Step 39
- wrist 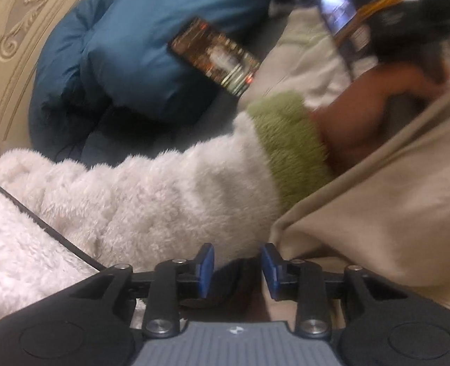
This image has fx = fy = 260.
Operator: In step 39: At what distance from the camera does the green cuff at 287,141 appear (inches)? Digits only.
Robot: 7.4
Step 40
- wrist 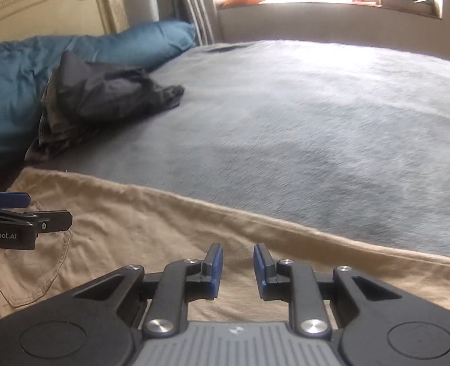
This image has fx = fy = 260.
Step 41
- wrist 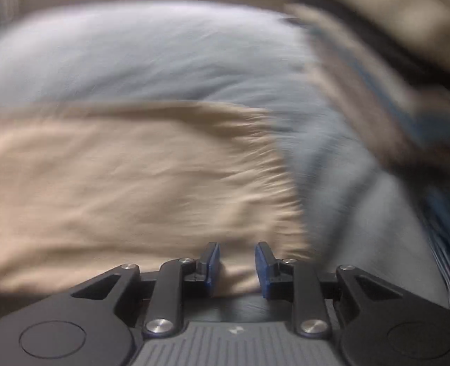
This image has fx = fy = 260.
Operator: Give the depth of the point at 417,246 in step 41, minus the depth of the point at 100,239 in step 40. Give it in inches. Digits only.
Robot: -3.0
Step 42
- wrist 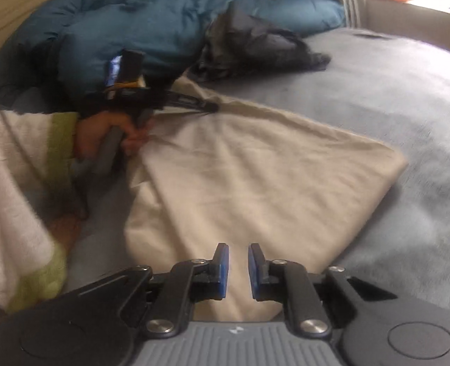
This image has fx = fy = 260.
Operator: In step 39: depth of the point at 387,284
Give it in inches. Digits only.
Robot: 2.9
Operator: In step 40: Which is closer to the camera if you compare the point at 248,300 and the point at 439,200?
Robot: point at 248,300
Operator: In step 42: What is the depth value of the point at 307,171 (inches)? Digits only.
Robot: 10.4
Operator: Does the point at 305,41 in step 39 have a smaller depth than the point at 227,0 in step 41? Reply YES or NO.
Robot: YES
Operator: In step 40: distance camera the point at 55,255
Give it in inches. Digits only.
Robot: 9.9
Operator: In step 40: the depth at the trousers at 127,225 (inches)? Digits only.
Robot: 10.6
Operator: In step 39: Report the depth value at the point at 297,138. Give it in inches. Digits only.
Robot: 7.4
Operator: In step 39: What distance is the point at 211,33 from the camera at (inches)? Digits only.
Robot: 14.1
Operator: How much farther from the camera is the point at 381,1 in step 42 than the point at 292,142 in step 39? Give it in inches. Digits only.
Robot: 37.5
